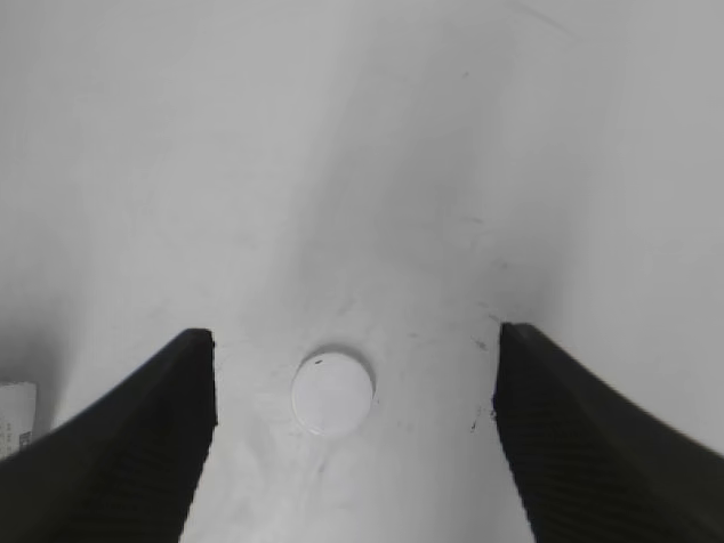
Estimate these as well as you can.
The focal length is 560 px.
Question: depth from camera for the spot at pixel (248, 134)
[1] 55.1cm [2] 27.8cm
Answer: [2] 27.8cm

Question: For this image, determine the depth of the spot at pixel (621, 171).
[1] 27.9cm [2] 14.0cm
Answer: [1] 27.9cm

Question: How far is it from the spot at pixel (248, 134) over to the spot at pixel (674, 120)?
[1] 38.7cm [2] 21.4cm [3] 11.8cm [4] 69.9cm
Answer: [2] 21.4cm

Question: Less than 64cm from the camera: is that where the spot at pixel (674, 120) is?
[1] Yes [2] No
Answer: [1] Yes

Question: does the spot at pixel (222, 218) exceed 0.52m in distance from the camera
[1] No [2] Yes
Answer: [1] No

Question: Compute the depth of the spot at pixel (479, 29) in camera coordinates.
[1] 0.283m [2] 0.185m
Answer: [1] 0.283m

